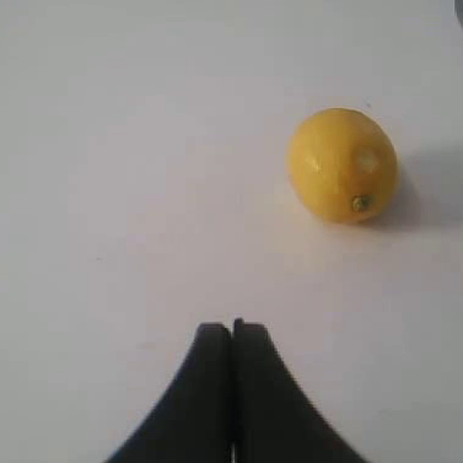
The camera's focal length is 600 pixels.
The lemon sits 0.282 m from the camera.
The width of the lemon is 0.054 m.
